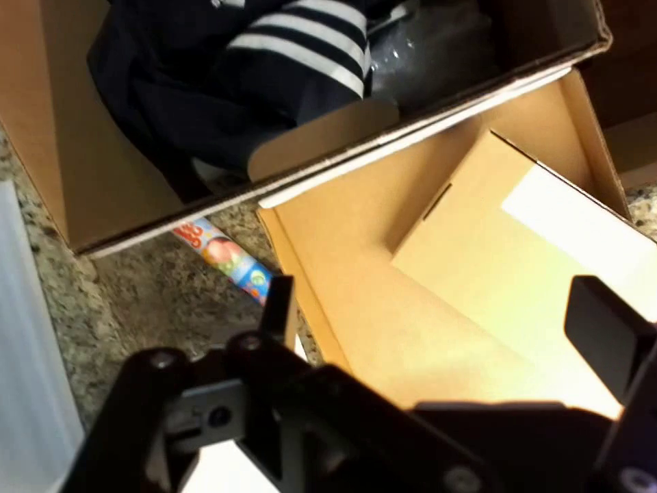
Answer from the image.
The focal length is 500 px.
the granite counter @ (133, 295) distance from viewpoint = 53.9 cm
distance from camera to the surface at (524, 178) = 45.3 cm
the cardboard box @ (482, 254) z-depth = 48.3 cm
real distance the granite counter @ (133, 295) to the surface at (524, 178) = 41.2 cm
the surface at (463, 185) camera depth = 46.9 cm
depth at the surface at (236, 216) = 55.4 cm
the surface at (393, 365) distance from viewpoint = 56.6 cm
